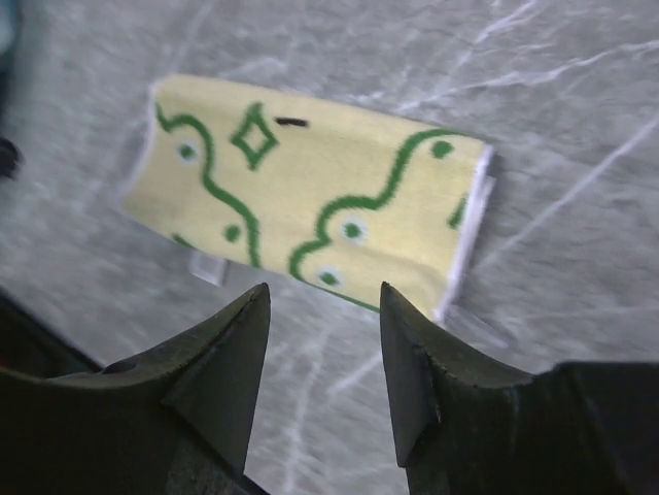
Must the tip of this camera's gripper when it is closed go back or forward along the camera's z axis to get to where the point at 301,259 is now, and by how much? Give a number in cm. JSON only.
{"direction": "forward", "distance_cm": 11.6}

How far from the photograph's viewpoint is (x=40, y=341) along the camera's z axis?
403mm

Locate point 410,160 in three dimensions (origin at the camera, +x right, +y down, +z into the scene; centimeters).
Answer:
(4.4, -5.2, 24.6)

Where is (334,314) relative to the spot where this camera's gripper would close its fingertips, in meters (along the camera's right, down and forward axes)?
(0.003, 0.031, 0.145)

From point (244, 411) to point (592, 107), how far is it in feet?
0.803

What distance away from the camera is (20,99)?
0.405 m

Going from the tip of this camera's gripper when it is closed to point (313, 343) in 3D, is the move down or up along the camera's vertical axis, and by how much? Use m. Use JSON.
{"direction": "down", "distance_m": 0.054}

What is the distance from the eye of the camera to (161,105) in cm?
30.8

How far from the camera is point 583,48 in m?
0.231

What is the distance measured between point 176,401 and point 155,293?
317 millimetres

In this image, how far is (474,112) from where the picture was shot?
254 mm

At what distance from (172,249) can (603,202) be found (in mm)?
316

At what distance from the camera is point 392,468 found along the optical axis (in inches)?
11.16

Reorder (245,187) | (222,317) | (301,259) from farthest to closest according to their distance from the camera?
1. (245,187)
2. (301,259)
3. (222,317)

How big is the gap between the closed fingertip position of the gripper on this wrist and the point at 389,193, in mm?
125

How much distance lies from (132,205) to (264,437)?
0.208m

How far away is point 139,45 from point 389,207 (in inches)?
10.57

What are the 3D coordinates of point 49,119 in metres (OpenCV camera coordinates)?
(-0.281, -0.123, 0.391)

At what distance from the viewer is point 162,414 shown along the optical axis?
0.061 meters

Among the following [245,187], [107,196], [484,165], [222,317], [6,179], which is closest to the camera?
[222,317]

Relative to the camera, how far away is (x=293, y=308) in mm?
305

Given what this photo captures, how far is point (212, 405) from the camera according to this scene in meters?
0.084

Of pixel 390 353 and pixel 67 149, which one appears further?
pixel 67 149

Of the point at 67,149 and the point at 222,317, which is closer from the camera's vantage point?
the point at 222,317

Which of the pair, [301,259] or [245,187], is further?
[245,187]

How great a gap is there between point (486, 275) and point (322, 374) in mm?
137

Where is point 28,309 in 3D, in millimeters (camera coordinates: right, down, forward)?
(-322, 67, 417)
